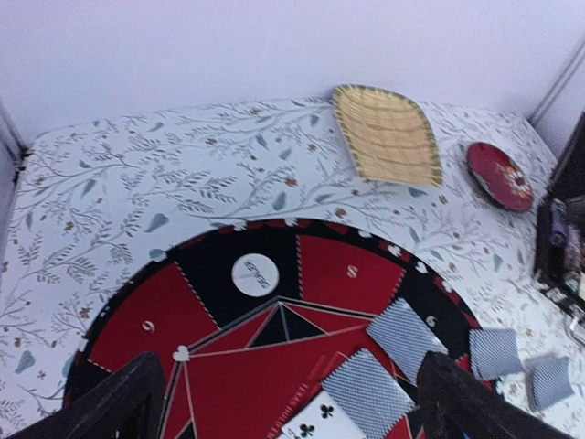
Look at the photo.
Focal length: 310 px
Depth-wise, the spot at pixel (356, 296) exceeds the spot at pixel (406, 400) by 6.2 cm.
Of the two, the spot at pixel (123, 144) and the spot at pixel (502, 167), the one nearest the camera is the spot at pixel (123, 144).
From the lens, the spot at pixel (42, 79) is about 31.7 cm away.
The camera sees the spot at pixel (253, 30) at a depth of 37.3 cm.
The spot at pixel (253, 30) and the spot at pixel (406, 400) are 48.1 cm apart.
The estimated depth of the spot at pixel (94, 322) from the camera is 26.2 cm.
